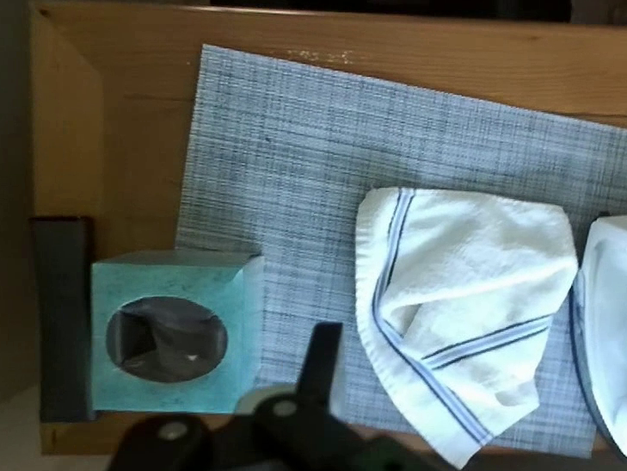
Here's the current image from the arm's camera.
Figure out the depth difference between point x=117, y=224 and the closer point x=158, y=470
(in m)
0.526 meters
Quick check: how far is point x=300, y=221 from the teal tissue box at x=243, y=300? (in m)
0.135 meters
Going by depth from the camera, is the grey mat at x=290, y=153 the nearer one relative to the teal tissue box at x=243, y=300?
No
